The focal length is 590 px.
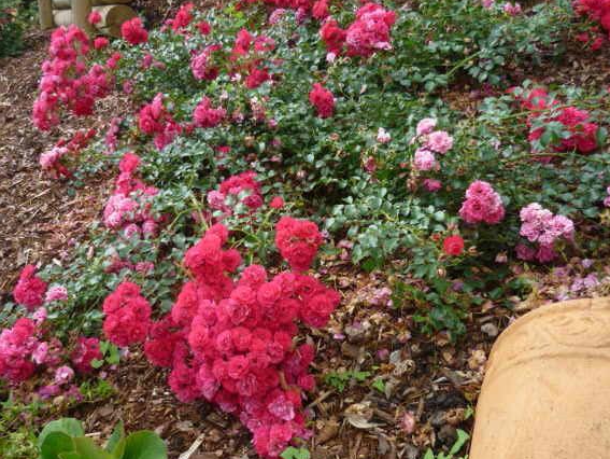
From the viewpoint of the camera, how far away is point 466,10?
361cm

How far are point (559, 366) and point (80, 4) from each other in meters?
5.73

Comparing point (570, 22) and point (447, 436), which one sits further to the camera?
point (570, 22)

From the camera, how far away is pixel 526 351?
4.08 ft

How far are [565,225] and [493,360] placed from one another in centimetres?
93

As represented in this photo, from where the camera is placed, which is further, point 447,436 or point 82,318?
point 82,318

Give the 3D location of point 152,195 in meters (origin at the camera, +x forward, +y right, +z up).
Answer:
(2.69, -0.70, 0.16)

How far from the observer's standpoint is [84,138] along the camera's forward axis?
12.2 feet

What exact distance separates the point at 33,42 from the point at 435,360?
20.6 feet

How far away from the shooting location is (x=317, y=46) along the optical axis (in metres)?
3.77

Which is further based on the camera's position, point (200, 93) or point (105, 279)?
point (200, 93)

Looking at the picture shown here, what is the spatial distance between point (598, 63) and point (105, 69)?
3090 millimetres

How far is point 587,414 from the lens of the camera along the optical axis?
3.51ft

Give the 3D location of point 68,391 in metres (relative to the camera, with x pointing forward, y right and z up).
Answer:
(2.27, -0.92, -0.63)

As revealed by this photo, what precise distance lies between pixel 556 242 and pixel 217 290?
130 centimetres

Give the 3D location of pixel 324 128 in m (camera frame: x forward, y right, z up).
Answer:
(2.97, 0.10, 0.51)

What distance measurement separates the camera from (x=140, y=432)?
136 centimetres

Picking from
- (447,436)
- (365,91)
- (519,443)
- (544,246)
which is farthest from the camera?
(365,91)

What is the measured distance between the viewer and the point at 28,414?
86.5 inches

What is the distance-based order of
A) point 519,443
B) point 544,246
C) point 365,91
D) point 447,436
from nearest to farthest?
point 519,443
point 447,436
point 544,246
point 365,91

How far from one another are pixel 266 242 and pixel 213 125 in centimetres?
104

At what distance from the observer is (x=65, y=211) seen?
352 cm

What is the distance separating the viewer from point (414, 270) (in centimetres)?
217
